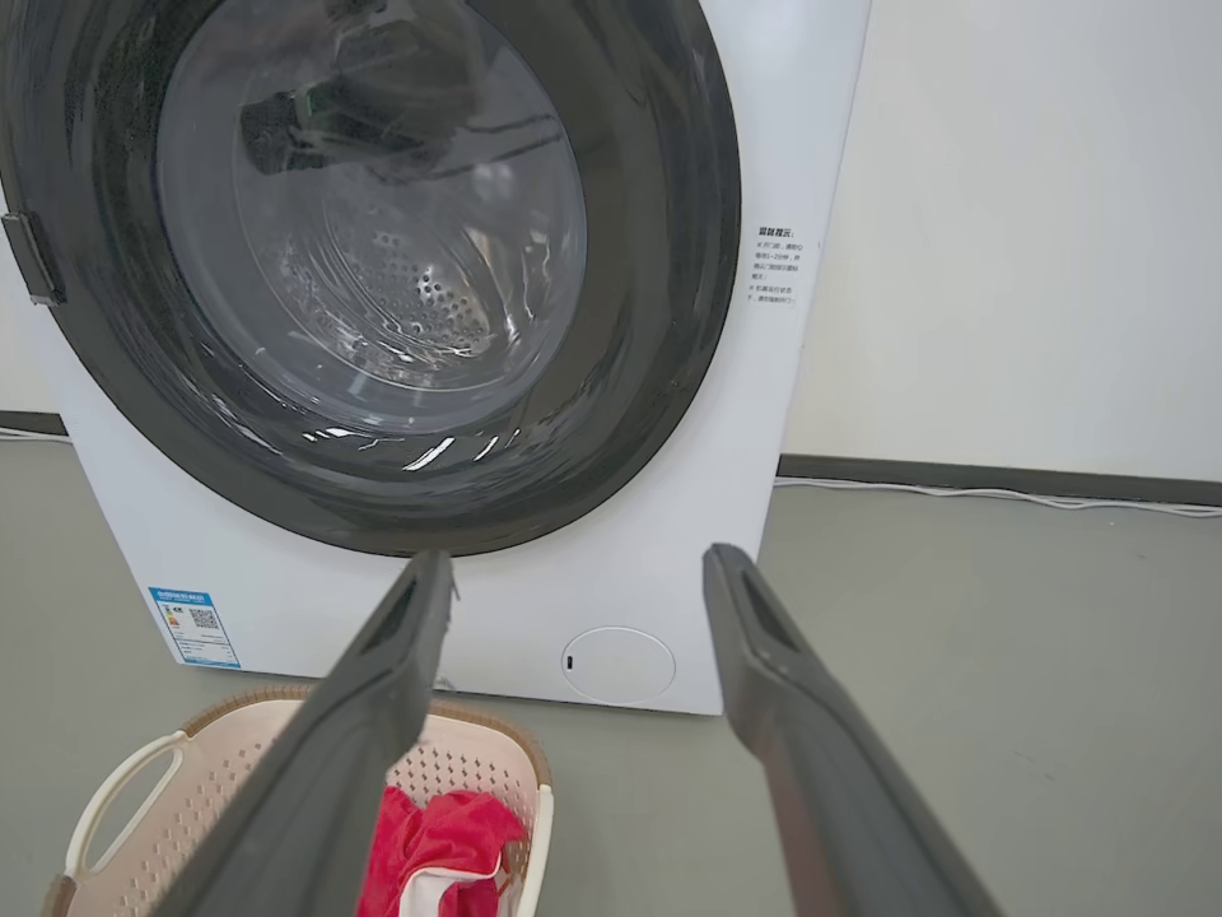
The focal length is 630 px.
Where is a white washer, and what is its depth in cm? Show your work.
Position in the image: (418, 231)
Edge pixels: (42, 356), (797, 356)
Size in the image = 797 − 42 = 755 px
True size ≈ 58.6 cm
Depth = focal length × true size ÷ size in the image = 630 × 58.6 ÷ 755 = 48.9 cm
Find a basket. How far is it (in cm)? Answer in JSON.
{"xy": [474, 753], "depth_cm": 49.7}
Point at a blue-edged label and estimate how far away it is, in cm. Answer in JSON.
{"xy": [186, 609], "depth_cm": 64.7}
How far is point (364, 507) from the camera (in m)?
0.515
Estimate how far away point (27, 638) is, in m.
0.777
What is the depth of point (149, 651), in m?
0.756
